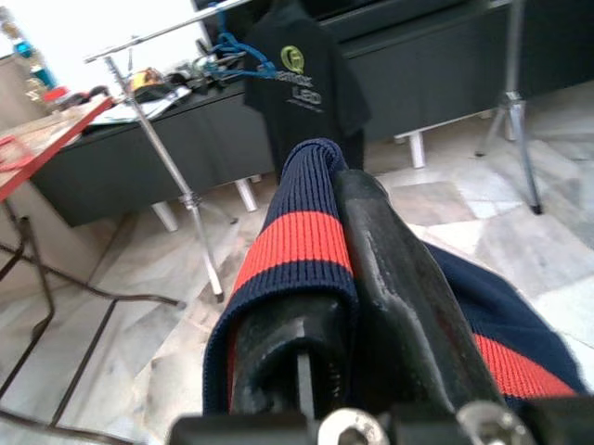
Q: What depth does the camera see point [197, 300] at? Give it in inches. Number only.
A: 48.7
Q: How far into the scene is point [247, 271], counting from the camera? Give it in inches. Number only.
A: 3.3
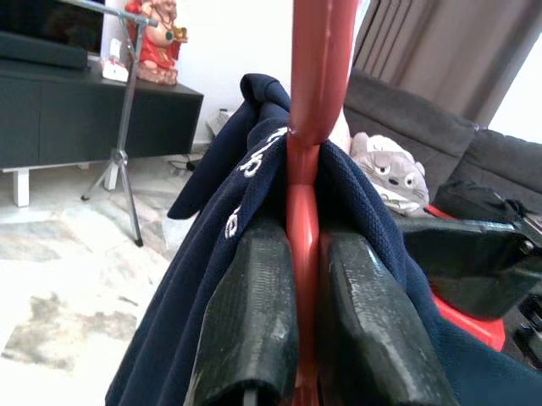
Q: What depth does the camera see point [52, 269] at? Give it in inches. Number only.
A: 41.6
Q: How far into the scene is point [87, 225], counting from the camera? Give it in inches. Number only.
A: 50.7
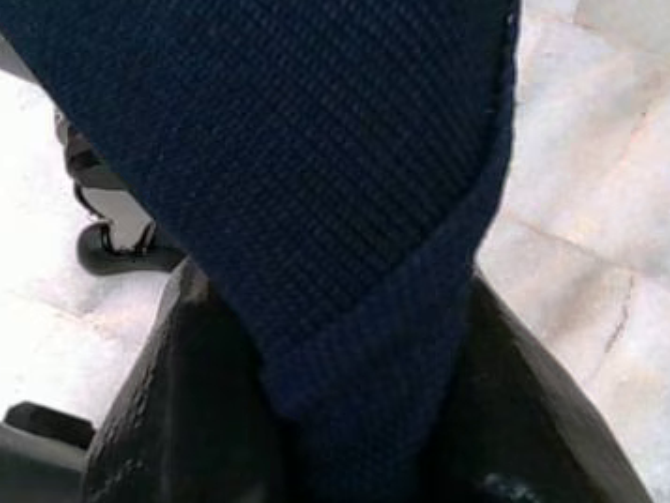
Q: What depth does the camera see point [59, 331] at? Give it in inches. Number only.
A: 31.2
Q: How far into the scene is point [76, 239], counting from the camera? Give it in inches. Number only.
A: 32.6
